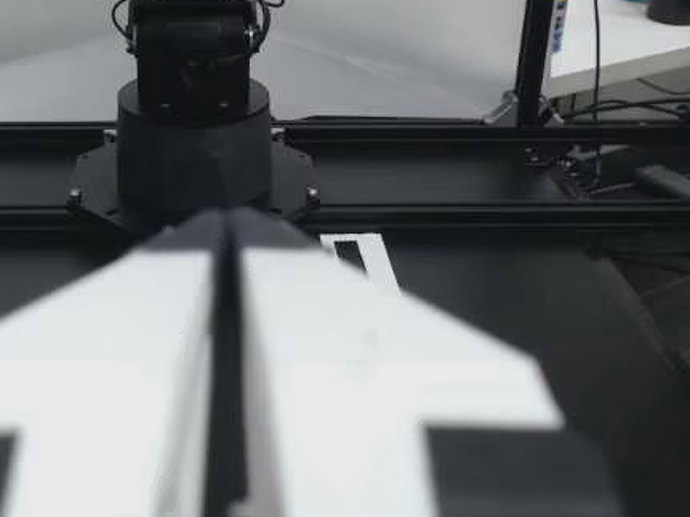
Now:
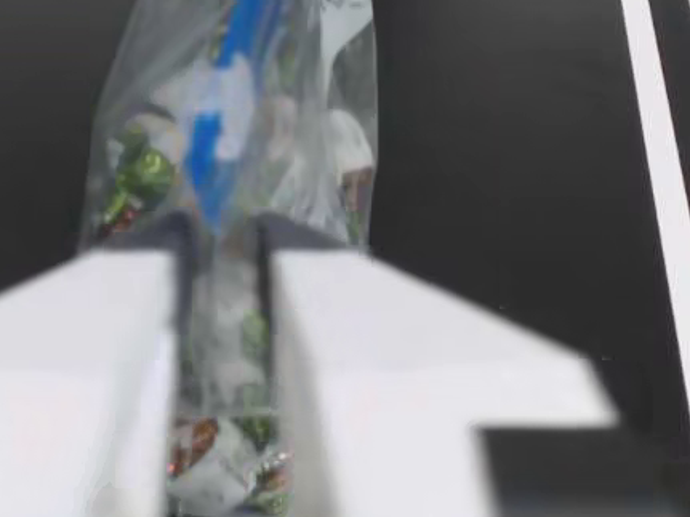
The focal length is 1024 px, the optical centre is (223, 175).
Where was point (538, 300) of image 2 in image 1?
out of view
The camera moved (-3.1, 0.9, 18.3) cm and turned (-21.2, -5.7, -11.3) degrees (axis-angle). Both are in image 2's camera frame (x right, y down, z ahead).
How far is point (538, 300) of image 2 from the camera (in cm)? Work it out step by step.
Same point in image 1: out of view, so can't triangulate
Estimated depth ≈ 29.8 cm
